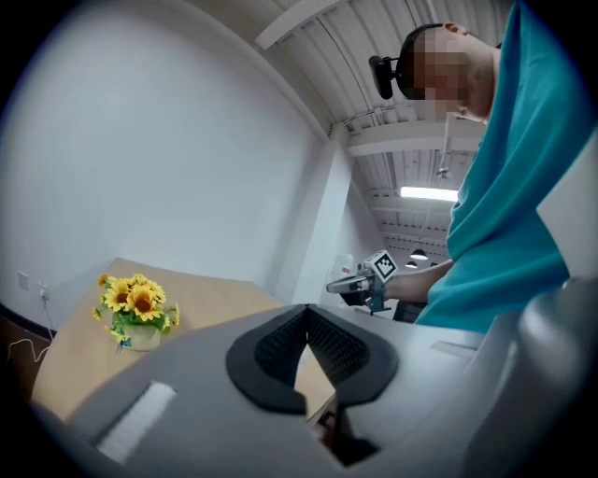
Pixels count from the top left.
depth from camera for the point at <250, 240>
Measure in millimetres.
1125 millimetres.
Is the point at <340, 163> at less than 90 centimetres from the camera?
Nope.
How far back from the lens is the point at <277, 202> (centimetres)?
127.2 centimetres.
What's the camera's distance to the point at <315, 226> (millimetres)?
1388 millimetres.
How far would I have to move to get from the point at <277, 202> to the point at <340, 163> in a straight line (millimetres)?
1005 millimetres.
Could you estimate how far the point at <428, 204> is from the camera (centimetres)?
250.3 centimetres.
